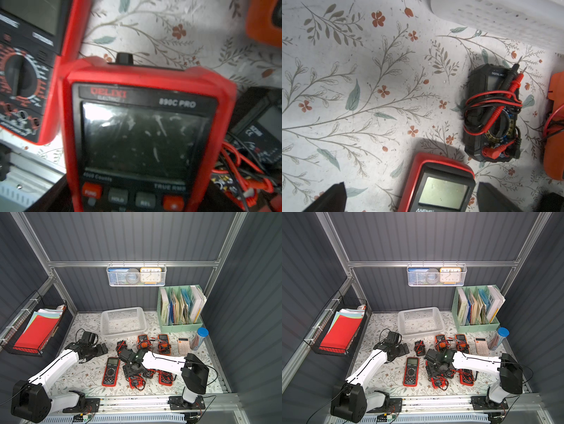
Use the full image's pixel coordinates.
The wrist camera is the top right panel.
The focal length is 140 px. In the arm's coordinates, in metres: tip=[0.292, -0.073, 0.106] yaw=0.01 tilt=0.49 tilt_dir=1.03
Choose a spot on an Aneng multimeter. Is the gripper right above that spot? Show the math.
Aneng multimeter: pixel (439, 202)
Where the gripper would land: (390, 147)
Offset right in the image: about 0.057 m
Offset up in the image: about -0.064 m
Image right, in the arm's axes = (cos(yaw), sin(yaw)) = (cos(0.01), sin(0.01)) = (1.000, 0.010)
Image up, in the arm's axes = (-sin(yaw), cos(yaw)) = (-0.010, 1.000)
Move = offset right * image right + offset up * image up = 0.057 * (1.000, 0.010) + (-0.064) * (-0.010, 1.000) = (0.058, -0.063) m
Target = tip + move = (0.292, -0.073) + (0.058, -0.063) = (0.350, -0.136) m
Distance to move = sqrt(0.058^2 + (-0.063)^2) = 0.086 m
Lined up (within 0.02 m)? 0.086 >= 0.02, so no
